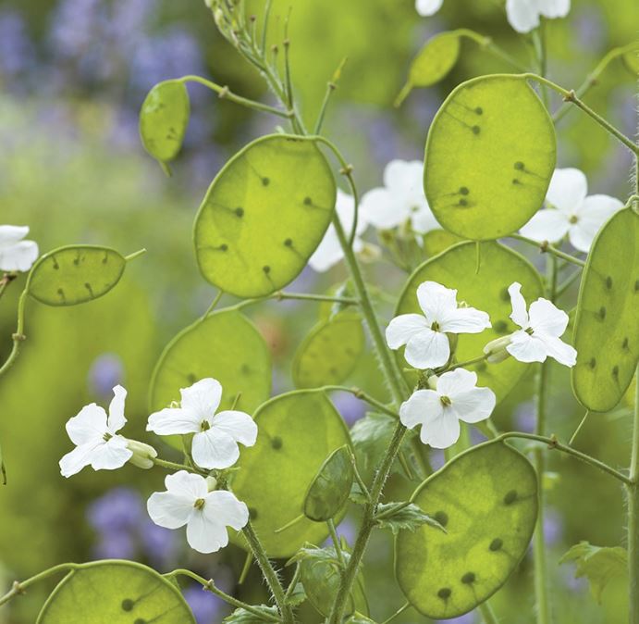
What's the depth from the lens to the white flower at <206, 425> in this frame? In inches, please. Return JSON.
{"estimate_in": 15.2}
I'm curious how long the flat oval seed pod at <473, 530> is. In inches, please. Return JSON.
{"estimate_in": 2.0}
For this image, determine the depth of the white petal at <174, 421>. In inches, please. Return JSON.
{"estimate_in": 15.1}
